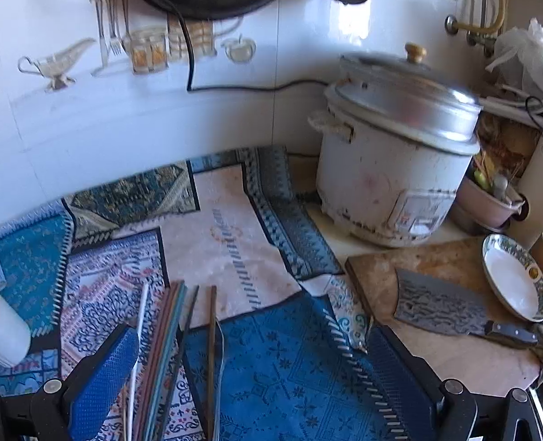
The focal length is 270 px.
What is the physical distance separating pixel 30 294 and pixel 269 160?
474mm

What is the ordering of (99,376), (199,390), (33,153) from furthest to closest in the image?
(33,153) → (199,390) → (99,376)

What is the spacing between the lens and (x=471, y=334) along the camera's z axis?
277 millimetres

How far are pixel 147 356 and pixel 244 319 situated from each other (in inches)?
5.04

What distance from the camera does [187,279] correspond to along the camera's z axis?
0.35 m

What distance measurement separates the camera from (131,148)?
40.4 cm

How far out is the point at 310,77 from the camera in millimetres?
435

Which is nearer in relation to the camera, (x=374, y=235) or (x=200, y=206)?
(x=374, y=235)

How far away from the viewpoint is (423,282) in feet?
1.14

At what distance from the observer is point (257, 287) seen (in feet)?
1.16

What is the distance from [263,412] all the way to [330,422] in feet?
0.24

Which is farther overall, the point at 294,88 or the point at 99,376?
the point at 294,88

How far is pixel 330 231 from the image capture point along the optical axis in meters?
0.45

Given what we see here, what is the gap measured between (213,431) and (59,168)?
459 millimetres

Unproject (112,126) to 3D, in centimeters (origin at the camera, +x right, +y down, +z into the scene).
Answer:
(-24.9, -15.8, 36.7)

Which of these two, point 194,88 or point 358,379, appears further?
point 194,88

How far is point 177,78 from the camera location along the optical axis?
1.191 feet

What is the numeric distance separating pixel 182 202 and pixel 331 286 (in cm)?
29.7

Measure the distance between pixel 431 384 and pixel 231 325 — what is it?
27.2 centimetres

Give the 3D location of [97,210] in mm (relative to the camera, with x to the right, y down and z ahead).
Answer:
(-317, -26, 430)

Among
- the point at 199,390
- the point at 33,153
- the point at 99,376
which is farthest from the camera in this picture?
the point at 33,153

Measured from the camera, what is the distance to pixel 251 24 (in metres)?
0.34

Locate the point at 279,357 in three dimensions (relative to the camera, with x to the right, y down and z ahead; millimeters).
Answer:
(11, 154, 282)
